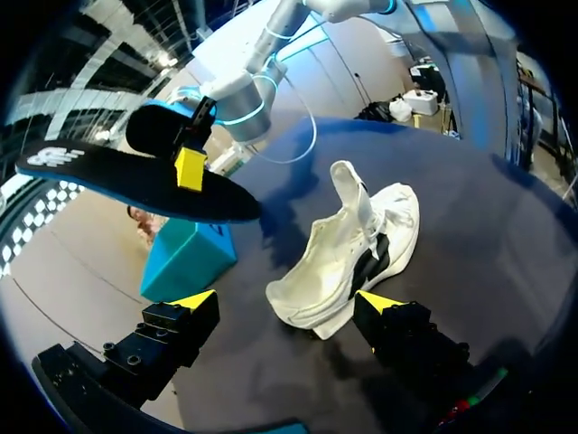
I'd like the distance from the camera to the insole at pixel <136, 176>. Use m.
0.105
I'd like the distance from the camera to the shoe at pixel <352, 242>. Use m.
0.203
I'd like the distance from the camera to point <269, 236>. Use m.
0.481
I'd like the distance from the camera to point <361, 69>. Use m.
1.735
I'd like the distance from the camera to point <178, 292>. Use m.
0.455
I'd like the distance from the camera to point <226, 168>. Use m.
1.919
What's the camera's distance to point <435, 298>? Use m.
0.188
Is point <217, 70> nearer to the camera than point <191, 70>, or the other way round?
point <217, 70>
